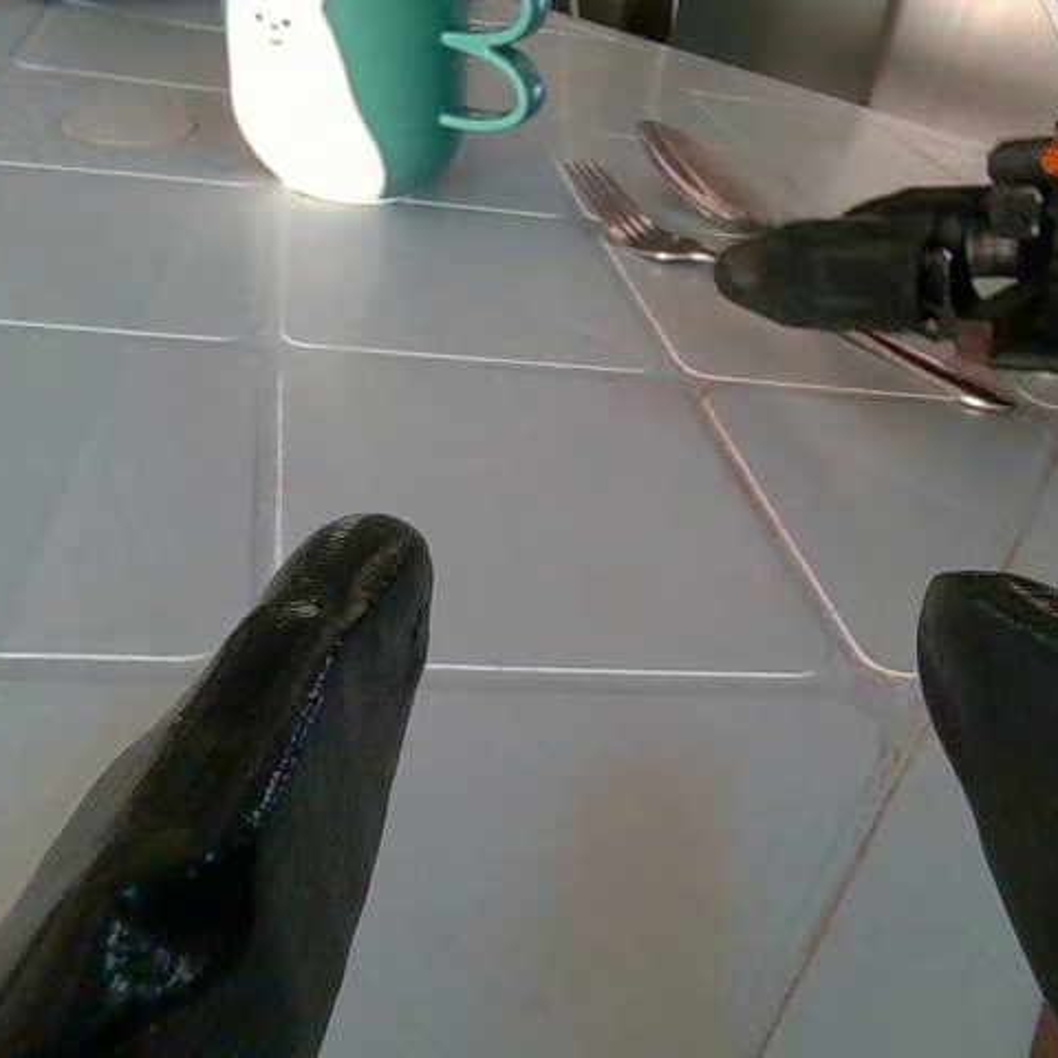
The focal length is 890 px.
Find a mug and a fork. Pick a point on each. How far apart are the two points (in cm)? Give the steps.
Mug: at (347, 87), depth ≈ 27.3 cm
Fork: at (624, 221), depth ≈ 32.4 cm
Difference across the image ≈ 8.9 cm
Depth difference = 32.4 − 27.3 = 5.1 cm
Total distance = √(difference across the image² + depth difference²) = √(8.9² + 5.1²) = 10.3 cm
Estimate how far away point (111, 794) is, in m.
0.061
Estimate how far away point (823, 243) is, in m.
0.240
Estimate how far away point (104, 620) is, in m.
0.153
